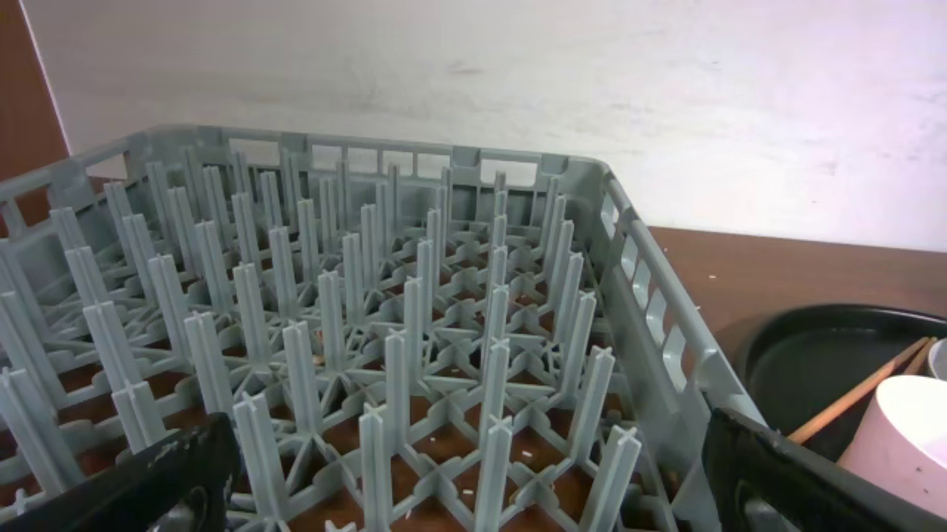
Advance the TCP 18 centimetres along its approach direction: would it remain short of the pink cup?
No.
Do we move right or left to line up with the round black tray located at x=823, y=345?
Right.
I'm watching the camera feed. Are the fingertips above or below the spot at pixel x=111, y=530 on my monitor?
In the shot, the fingertips are above the spot at pixel x=111, y=530.
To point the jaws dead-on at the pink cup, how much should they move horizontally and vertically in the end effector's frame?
About 19.3 centimetres to the right and 10.0 centimetres down.
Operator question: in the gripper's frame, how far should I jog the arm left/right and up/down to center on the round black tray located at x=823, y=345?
To line the gripper up with the round black tray located at x=823, y=345 in its own frame, it should move 30.3 centimetres to the right and 17.1 centimetres down.
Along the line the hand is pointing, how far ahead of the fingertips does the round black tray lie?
Still 27.2 centimetres.
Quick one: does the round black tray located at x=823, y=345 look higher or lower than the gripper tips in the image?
In the image, the round black tray located at x=823, y=345 appears higher than the gripper tips.
